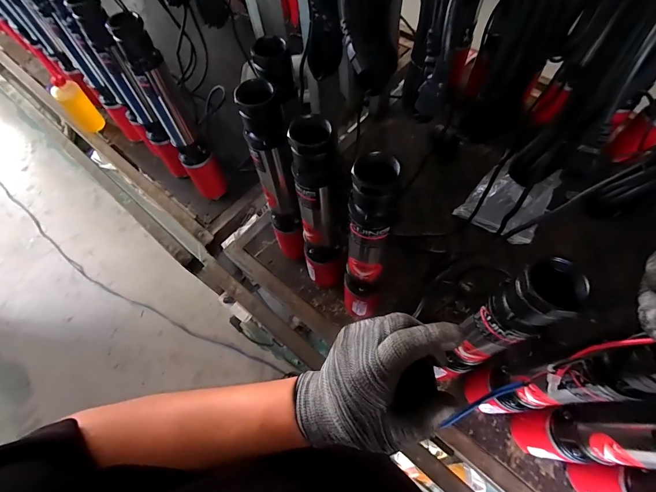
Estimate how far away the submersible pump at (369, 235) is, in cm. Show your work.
Edge pixels: (377, 151), (360, 319)
Real size ≈ 26.8 cm
Size in pixels = sqrt((377 - 360)^2 + (319 - 151)^2) = 169 px
Focal length ≈ 330 px
Distance = focal length * real size / size in pixels = 330 * 26.8 / 169 = 52.3 cm
